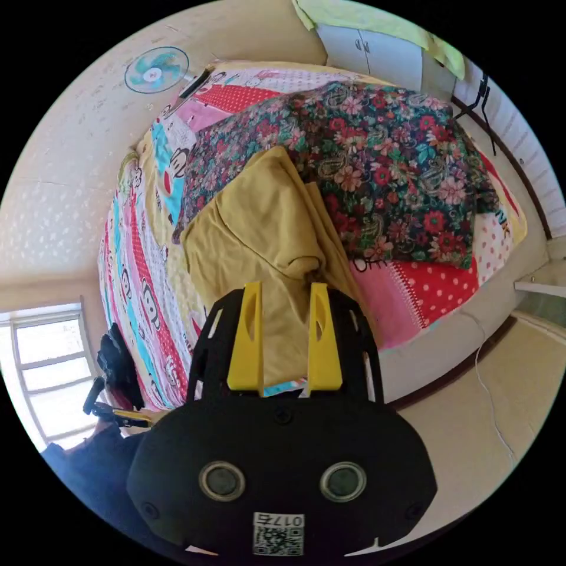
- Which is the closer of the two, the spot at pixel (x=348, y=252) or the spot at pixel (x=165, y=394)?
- The spot at pixel (x=348, y=252).
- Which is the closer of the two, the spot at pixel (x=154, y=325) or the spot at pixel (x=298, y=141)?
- The spot at pixel (x=298, y=141).
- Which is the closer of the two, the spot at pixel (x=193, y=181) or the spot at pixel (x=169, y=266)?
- The spot at pixel (x=193, y=181).
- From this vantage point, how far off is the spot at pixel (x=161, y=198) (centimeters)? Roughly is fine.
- I'd say 35 centimeters.
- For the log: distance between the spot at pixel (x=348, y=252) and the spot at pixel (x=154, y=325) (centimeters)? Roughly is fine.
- Roughly 54 centimeters.
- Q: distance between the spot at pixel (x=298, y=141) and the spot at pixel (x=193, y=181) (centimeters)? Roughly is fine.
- Around 23 centimeters, point to point.
